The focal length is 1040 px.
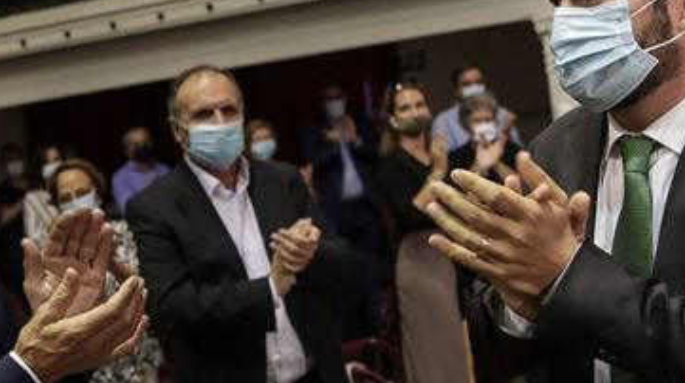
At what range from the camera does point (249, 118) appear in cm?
1001

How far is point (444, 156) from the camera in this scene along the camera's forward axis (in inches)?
168

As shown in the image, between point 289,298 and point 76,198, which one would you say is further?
point 76,198

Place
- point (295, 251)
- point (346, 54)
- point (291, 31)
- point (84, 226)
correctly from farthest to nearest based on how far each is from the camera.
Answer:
point (346, 54), point (291, 31), point (295, 251), point (84, 226)

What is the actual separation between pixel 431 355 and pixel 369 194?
1728 millimetres

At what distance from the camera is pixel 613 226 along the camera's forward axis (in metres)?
1.53

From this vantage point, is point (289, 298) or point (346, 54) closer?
point (289, 298)

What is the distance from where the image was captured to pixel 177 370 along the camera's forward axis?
2719mm

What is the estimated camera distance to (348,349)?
4.24m

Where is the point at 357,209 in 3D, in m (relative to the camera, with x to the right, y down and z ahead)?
(0.08, 0.11, 6.05)

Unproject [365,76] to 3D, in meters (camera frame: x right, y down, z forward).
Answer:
(0.20, -1.08, 10.00)

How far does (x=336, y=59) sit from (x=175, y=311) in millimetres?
7672

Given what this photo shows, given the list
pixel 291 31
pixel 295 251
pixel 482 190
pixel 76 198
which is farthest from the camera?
pixel 291 31

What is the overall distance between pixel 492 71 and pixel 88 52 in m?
4.04

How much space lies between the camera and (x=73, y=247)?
5.37 ft

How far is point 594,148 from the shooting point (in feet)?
5.24

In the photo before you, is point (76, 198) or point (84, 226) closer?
point (84, 226)

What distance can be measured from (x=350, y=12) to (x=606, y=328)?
223 inches

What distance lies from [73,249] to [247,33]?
539 centimetres

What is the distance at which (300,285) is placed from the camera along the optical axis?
2.70 metres

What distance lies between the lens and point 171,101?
2904 mm

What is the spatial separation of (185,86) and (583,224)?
1.80 m

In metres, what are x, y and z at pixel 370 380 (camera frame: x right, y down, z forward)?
(0.10, 0.72, 3.98)
